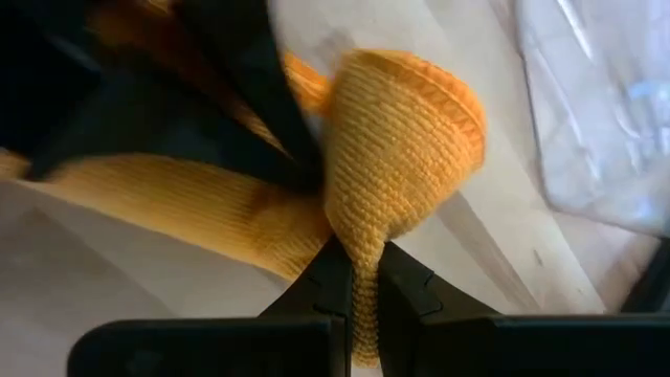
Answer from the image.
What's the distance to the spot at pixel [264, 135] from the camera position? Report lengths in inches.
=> ~3.9 in
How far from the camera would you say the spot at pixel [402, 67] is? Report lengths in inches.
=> ~3.4 in
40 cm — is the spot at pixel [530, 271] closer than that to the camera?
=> yes
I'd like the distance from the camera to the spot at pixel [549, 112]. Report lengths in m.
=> ~0.206 m
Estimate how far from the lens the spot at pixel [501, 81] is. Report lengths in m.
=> ~0.189 m
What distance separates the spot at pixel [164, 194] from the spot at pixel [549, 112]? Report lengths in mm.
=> ~214 mm
